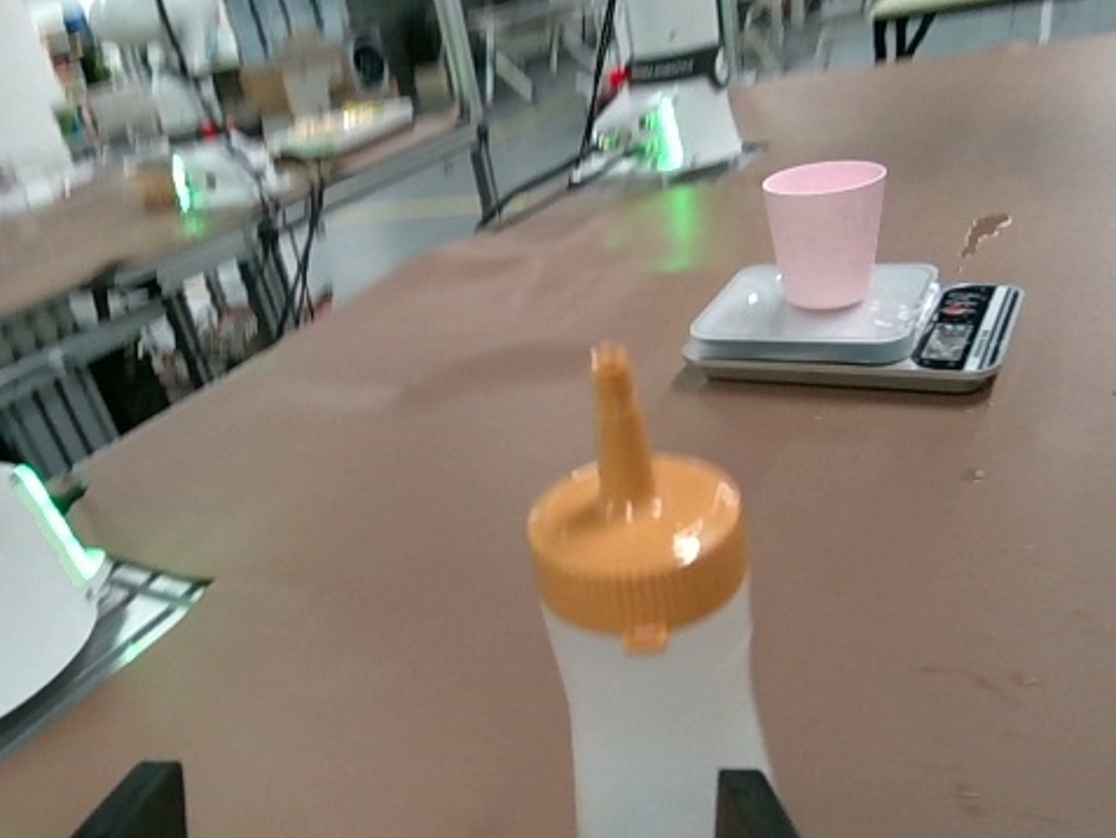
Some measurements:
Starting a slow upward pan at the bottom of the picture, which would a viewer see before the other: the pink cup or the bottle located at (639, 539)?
the bottle
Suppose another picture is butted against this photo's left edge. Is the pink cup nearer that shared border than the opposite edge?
no
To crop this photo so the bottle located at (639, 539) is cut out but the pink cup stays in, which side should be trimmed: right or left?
left
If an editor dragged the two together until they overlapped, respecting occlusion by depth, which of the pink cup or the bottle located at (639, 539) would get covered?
the pink cup
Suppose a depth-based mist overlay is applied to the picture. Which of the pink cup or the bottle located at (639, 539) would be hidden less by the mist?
the bottle
